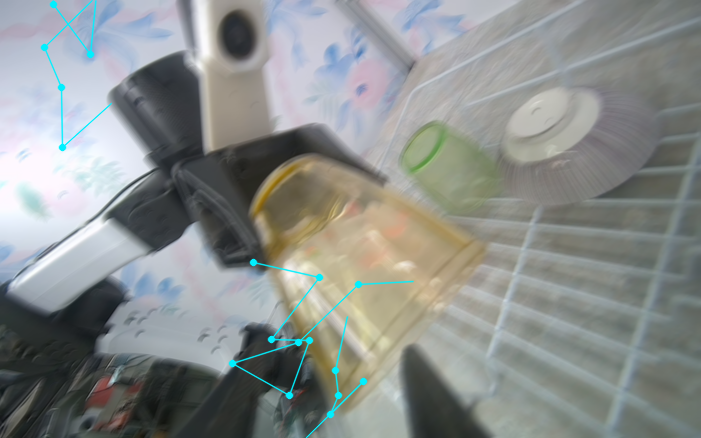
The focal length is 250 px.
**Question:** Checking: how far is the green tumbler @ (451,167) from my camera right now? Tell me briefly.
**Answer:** Looks like 27.1 cm.

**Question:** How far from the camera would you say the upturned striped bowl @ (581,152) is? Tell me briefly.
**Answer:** 19.4 cm from the camera.

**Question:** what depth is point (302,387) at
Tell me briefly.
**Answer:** The depth is 46.2 cm.

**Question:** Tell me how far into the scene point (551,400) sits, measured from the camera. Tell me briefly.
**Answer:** That's 19.5 cm.

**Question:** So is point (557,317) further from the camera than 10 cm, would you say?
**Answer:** Yep.

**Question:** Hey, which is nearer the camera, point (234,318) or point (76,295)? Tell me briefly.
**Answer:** That's point (76,295).

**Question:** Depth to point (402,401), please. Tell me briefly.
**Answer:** 29.8 cm, roughly.

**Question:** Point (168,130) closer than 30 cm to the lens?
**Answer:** Yep.

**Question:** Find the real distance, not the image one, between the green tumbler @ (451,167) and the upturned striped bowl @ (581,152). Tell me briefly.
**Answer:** Close to 10.1 cm.

